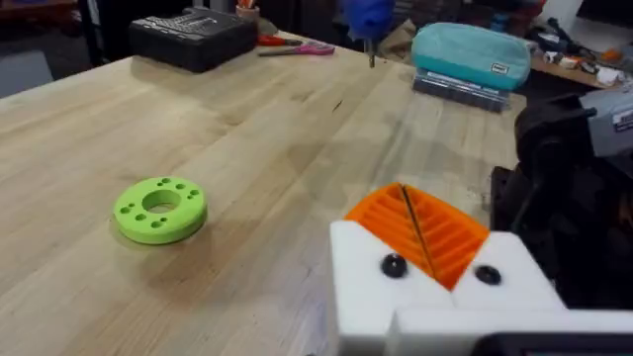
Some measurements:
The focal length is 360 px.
Operator: How far is pixel <595, 110> away from pixel <201, 30>? Measure in centimeters.
Robot: The vector from pixel <595, 110> to pixel <201, 30> has a length of 65.2 centimeters.
Operator: depth of pixel <507, 171>
Measure in centimeters.
Robot: From the lens, pixel <507, 171> is about 52.5 centimeters away.
Operator: From where this photo was taken, how far away is pixel <595, 110>? Measure in centimeters.
Robot: Relative to the camera, pixel <595, 110> sits at a depth of 32.7 centimeters.
